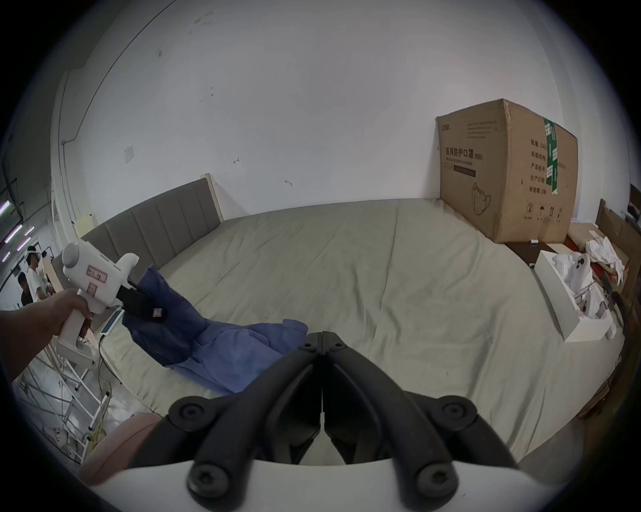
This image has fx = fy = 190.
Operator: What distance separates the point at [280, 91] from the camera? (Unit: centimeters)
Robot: 81.5 cm
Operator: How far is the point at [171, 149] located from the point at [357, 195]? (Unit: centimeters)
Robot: 152.5 cm
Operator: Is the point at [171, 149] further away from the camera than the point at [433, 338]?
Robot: Yes
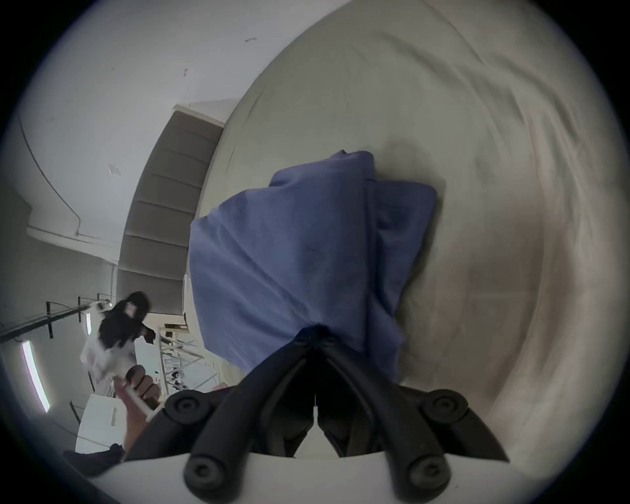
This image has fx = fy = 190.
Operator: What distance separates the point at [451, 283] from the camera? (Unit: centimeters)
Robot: 6.6 cm
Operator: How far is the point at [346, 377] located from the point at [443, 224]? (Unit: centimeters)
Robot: 7.9 cm
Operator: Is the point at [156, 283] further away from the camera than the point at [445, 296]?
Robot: Yes
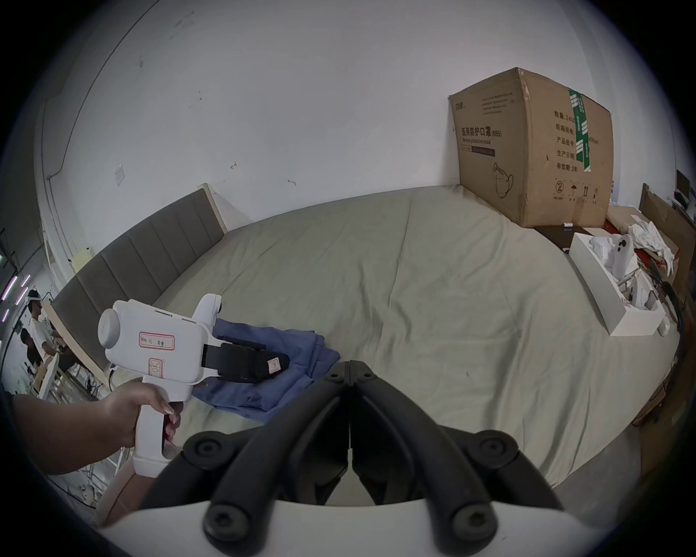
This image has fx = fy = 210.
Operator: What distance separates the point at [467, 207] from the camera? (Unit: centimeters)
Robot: 65.7 cm
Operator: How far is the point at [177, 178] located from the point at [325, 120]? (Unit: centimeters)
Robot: 113.3 cm
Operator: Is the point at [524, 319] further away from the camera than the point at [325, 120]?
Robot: No
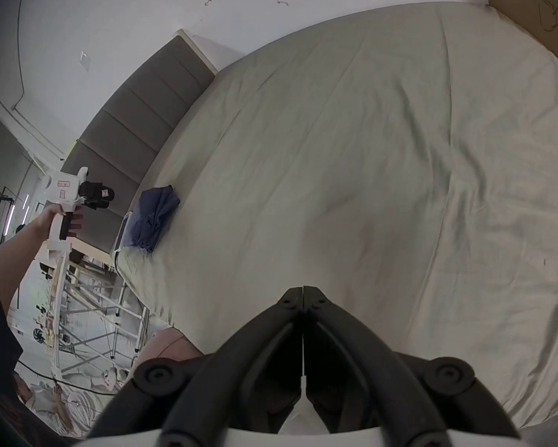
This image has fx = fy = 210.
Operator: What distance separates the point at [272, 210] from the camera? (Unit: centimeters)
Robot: 29.6 cm
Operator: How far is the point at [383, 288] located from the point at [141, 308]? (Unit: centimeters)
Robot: 162.0 cm
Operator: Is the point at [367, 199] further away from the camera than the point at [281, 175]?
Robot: No
